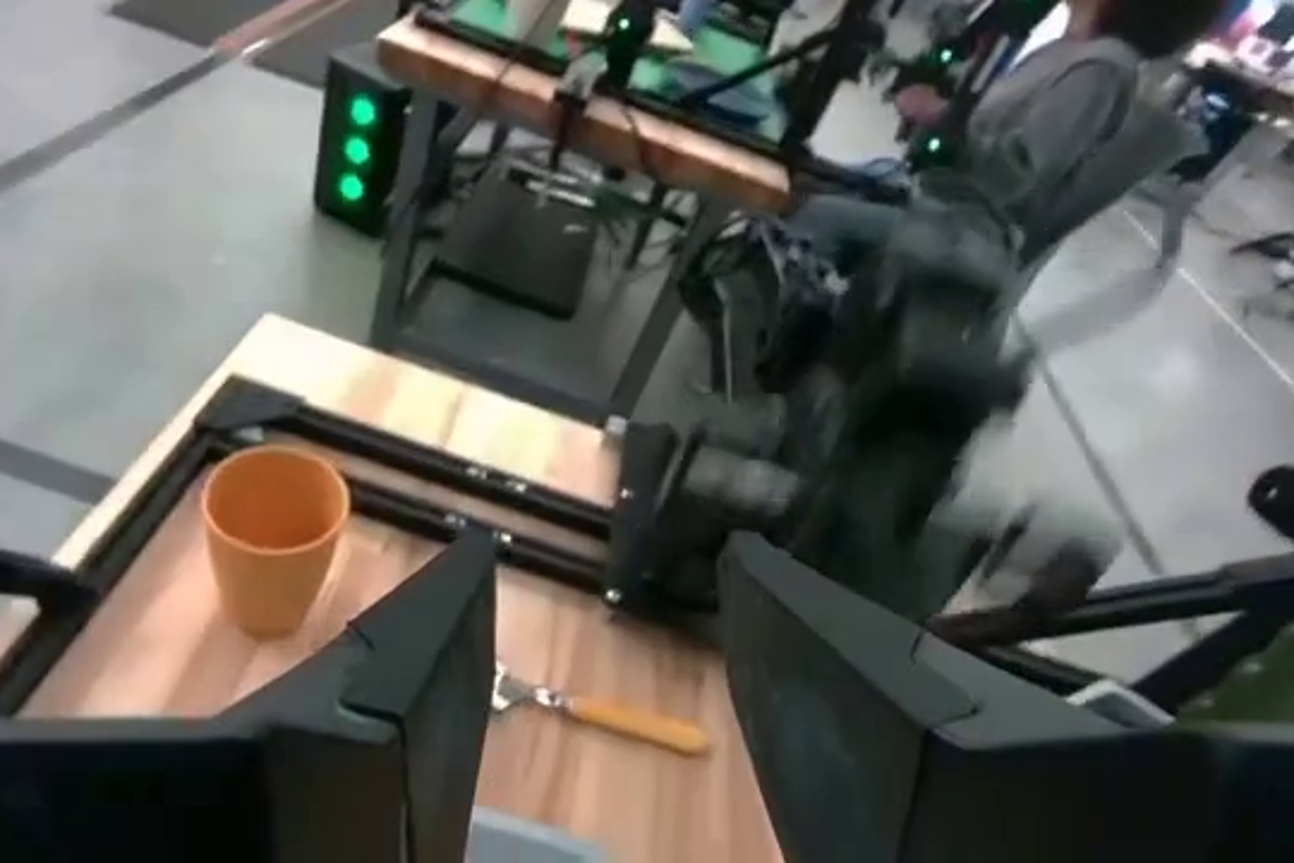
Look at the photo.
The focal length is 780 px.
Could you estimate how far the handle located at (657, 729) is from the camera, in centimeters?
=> 51.5
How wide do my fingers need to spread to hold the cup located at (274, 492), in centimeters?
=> 6.6
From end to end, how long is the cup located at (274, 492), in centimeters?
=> 11.7
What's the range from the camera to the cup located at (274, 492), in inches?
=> 18.6
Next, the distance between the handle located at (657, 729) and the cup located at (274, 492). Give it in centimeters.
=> 29.2
